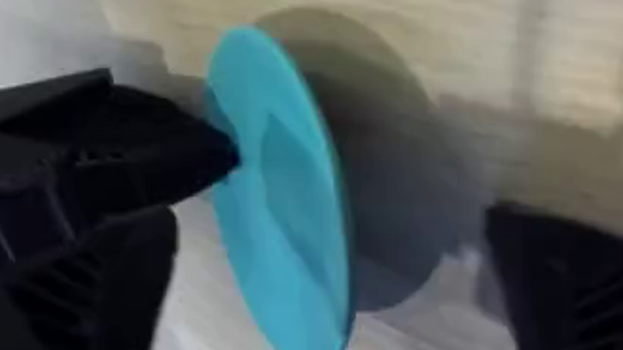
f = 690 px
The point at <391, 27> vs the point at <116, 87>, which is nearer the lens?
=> the point at <391, 27>
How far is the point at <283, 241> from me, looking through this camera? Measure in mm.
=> 233 mm
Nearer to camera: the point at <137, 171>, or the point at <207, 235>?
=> the point at <137, 171>
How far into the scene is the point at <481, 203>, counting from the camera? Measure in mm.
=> 208 mm
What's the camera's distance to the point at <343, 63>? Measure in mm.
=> 222 mm
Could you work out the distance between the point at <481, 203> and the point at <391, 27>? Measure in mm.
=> 60 mm
